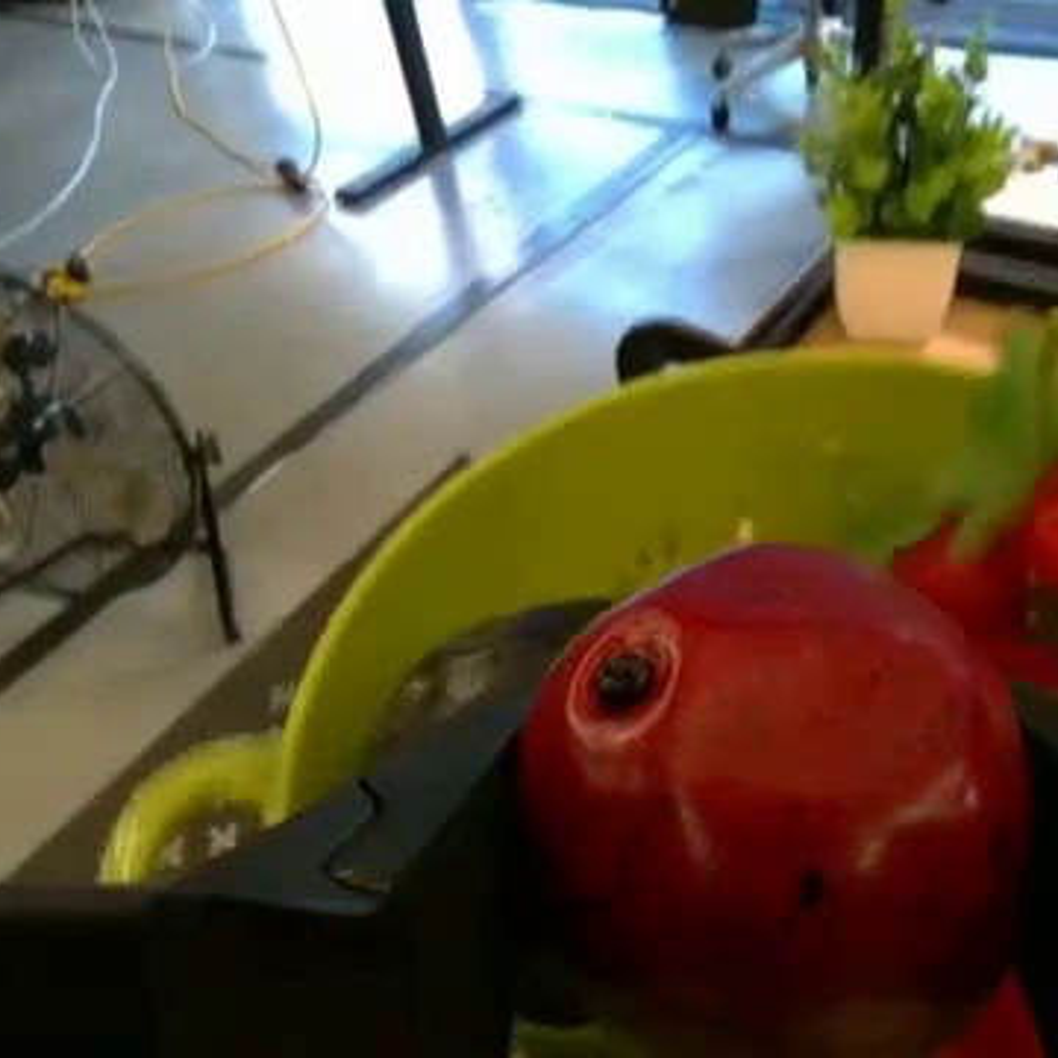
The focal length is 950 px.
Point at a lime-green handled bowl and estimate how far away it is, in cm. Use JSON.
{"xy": [753, 445], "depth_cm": 18.6}
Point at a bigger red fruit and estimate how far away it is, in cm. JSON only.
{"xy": [780, 794], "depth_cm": 7.3}
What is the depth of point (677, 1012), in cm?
7.6
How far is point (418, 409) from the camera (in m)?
1.93
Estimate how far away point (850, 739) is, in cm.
7.5
